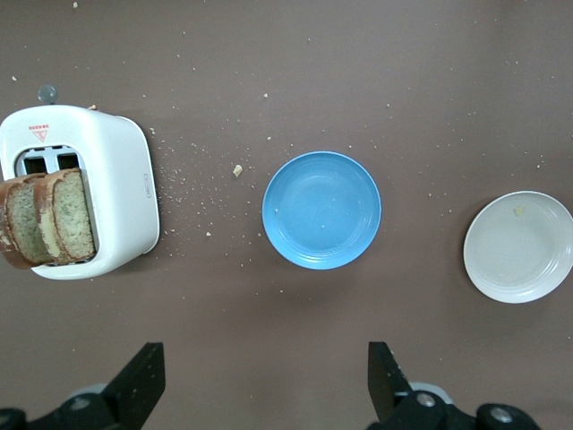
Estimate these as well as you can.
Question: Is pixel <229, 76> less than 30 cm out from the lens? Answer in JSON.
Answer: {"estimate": false}

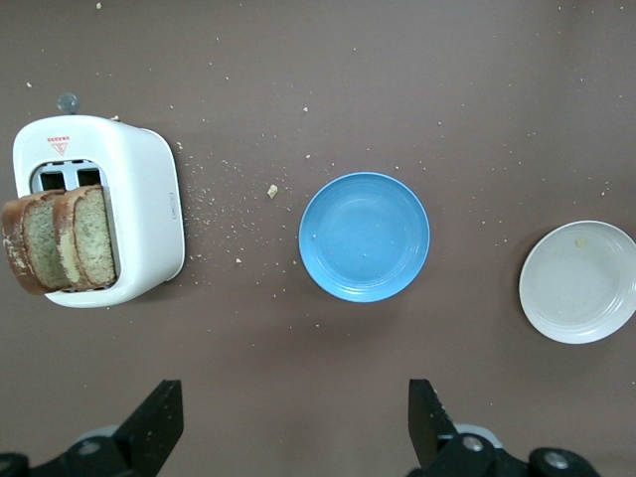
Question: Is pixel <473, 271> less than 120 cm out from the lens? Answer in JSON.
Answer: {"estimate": true}

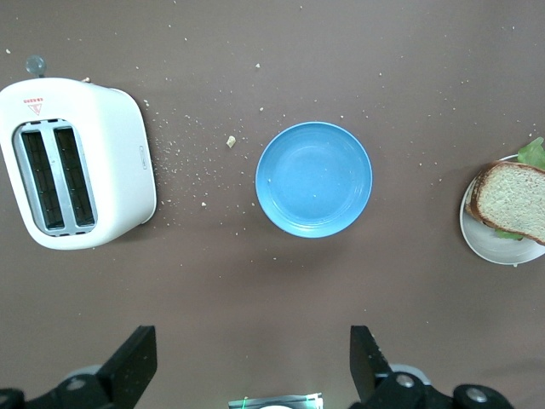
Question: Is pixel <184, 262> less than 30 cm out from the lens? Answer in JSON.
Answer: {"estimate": false}

